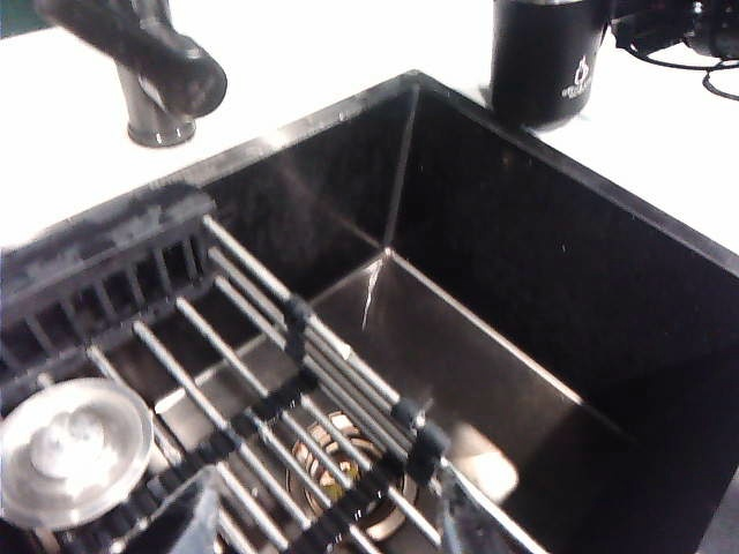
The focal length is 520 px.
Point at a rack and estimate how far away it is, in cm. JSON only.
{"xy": [289, 392], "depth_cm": 34.4}
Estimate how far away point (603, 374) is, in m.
0.488
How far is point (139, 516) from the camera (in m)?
0.286
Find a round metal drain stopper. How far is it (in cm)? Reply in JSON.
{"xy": [72, 450], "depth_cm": 28.6}
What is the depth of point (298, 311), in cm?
31.1
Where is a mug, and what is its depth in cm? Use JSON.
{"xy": [545, 59], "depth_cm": 40.6}
